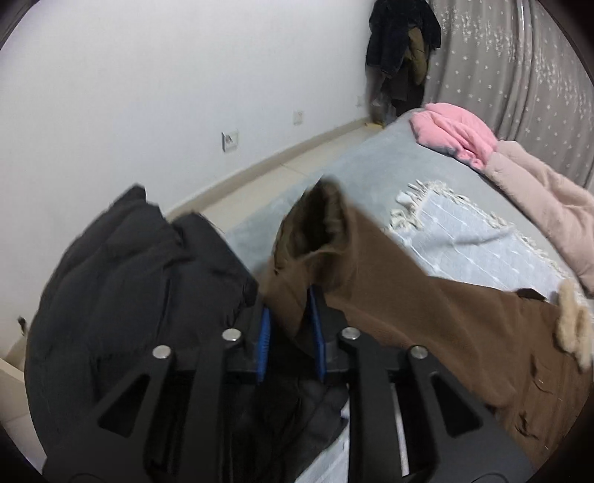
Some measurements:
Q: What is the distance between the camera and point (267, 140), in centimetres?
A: 110.4 centimetres
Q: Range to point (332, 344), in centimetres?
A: 7.2 centimetres
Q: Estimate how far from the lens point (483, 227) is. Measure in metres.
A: 0.367 metres
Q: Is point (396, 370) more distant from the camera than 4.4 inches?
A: nope
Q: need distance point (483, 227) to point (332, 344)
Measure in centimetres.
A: 51.1 centimetres
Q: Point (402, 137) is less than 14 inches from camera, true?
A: nope
